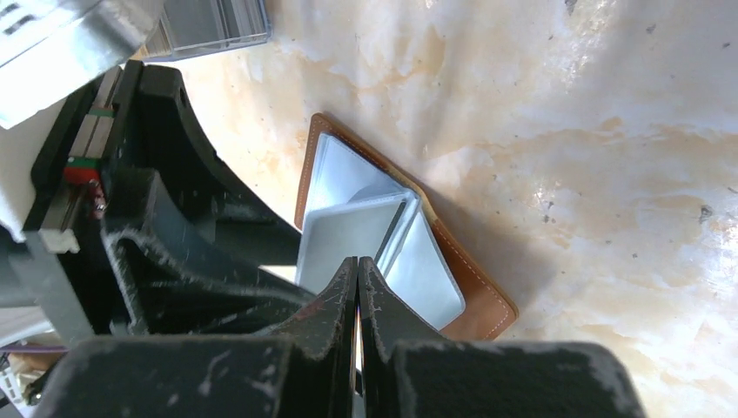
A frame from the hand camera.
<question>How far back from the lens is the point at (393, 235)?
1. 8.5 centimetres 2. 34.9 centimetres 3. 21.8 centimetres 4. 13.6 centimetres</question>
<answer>3</answer>
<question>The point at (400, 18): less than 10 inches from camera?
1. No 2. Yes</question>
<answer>2</answer>
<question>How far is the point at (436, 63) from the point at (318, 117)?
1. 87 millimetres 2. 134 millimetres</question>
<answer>1</answer>
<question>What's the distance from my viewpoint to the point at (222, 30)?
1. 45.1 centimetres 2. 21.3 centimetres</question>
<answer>2</answer>
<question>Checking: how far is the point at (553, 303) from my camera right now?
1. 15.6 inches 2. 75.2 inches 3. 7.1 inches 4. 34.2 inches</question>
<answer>3</answer>
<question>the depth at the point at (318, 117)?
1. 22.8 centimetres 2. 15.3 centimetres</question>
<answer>1</answer>
